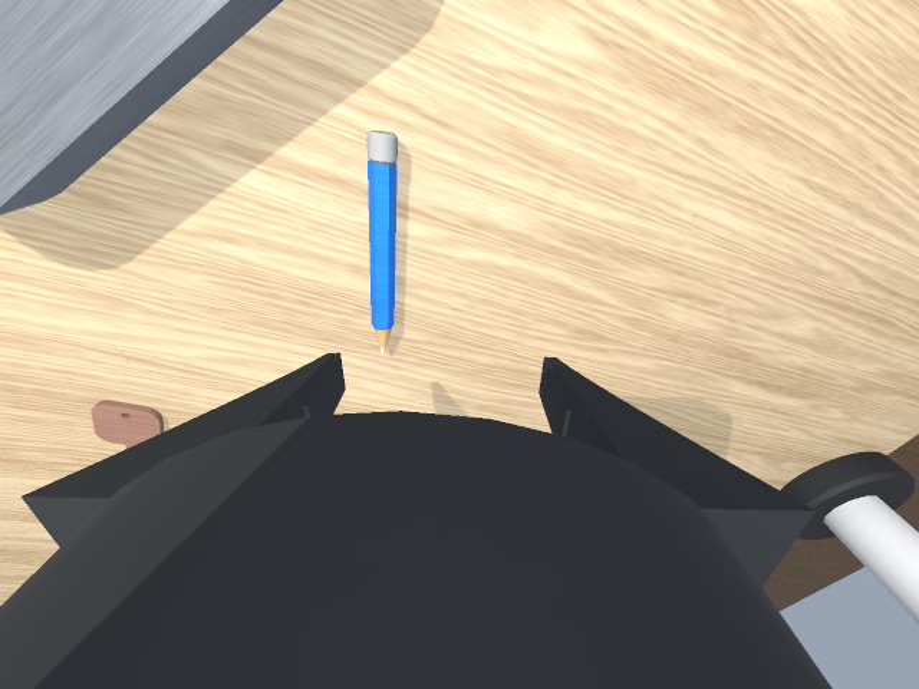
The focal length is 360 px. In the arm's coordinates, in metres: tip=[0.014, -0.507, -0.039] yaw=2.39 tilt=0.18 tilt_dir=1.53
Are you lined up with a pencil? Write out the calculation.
Pencil: pixel (382, 230)
Going straight down, the gripper lands at: (433, 296)
Gap right in the picture: about -0.017 m
Gap up in the picture: about 0.032 m
Picture right, in the arm's axes = (cos(yaw), sin(yaw)) = (cos(2.39), sin(2.39)) = (-0.731, 0.683)
Picture up, in the arm's axes = (-sin(yaw), cos(yaw)) = (-0.683, -0.731)
Move = gap right * picture right + gap up * picture up = -0.017 * (-0.731, 0.683) + 0.032 * (-0.683, -0.731) = (-0.009, -0.035) m
New position = tip + move = (0.014, -0.507) + (-0.009, -0.035) = (0.005, -0.542) m
Distance to move = sqrt((-0.009)^2 + (-0.035)^2) = 0.036 m
Lined up (within 0.02 m)? 0.036 >= 0.02, so no
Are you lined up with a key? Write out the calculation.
Key: pixel (125, 422)
Going straight down, the gripper lands at: (433, 296)
Gap right in the picture: about -0.149 m
Gap up in the picture: about -0.060 m
Picture right, in the arm's axes = (cos(yaw), sin(yaw)) = (cos(2.39), sin(2.39)) = (-0.731, 0.683)
Picture up, in the arm's axes = (-sin(yaw), cos(yaw)) = (-0.683, -0.731)
Move = gap right * picture right + gap up * picture up = -0.149 * (-0.731, 0.683) + (-0.060) * (-0.683, -0.731) = (0.150, -0.058) m
New position = tip + move = (0.014, -0.507) + (0.150, -0.058) = (0.164, -0.565) m
Distance to move = sqrt(0.150^2 + (-0.058)^2) = 0.161 m
Lined up (within 0.02 m)? 0.161 >= 0.02, so no
